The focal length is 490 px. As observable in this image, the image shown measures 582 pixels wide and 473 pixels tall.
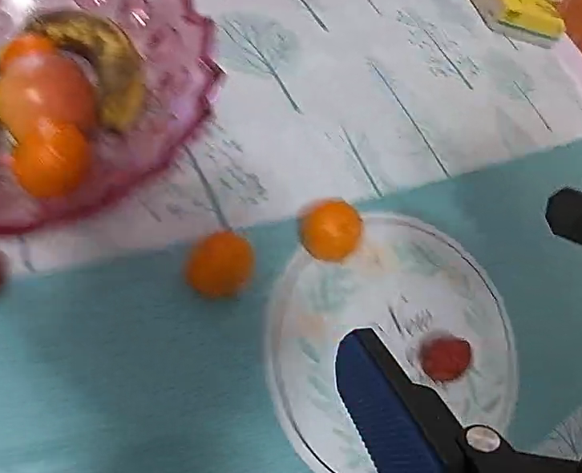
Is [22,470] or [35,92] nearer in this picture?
[22,470]

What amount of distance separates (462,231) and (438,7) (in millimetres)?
331

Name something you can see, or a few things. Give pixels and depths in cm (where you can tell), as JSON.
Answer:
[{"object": "table", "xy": [394, 59], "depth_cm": 47.3}, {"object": "pink glass bowl", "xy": [154, 3]}]

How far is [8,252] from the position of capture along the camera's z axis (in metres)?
0.264

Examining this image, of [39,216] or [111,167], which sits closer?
[39,216]

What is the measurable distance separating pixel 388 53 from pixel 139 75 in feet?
0.910

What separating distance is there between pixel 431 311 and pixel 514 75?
14.19 inches

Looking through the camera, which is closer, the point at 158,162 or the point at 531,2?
the point at 158,162

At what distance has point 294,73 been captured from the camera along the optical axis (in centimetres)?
41.5

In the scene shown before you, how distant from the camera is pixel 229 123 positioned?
36.6 cm

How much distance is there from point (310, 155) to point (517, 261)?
0.204 metres

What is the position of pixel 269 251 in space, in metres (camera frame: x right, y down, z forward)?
(-0.014, 0.010, 0.325)

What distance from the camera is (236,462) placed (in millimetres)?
257

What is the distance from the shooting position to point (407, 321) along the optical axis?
33.6 cm

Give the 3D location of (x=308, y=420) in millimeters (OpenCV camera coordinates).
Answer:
(15, 109, 282)

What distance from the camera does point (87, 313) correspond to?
0.266m

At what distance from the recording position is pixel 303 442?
0.275 meters

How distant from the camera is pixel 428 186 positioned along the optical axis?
40.2 cm
